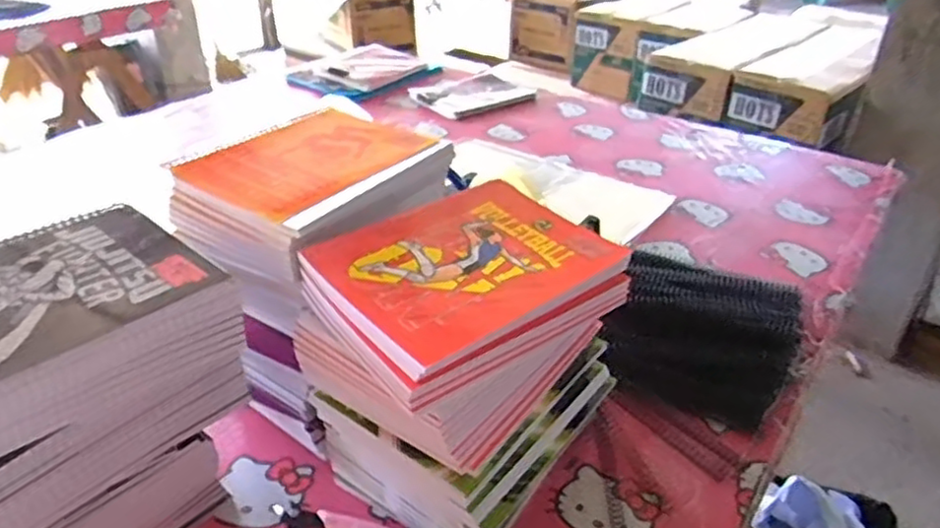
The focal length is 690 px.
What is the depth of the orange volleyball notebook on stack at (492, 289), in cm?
50.9
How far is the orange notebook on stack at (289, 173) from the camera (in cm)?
60.8
